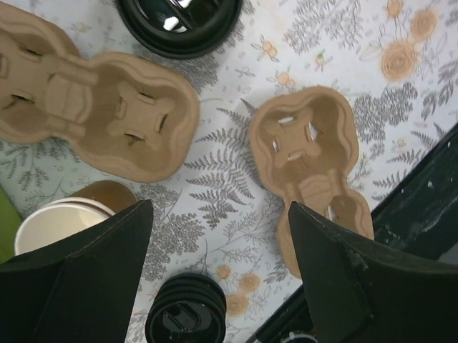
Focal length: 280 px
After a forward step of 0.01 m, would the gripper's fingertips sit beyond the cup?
nope
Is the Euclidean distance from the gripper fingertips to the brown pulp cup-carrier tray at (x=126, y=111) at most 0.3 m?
yep
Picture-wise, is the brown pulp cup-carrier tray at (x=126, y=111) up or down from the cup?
up
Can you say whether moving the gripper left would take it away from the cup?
nope
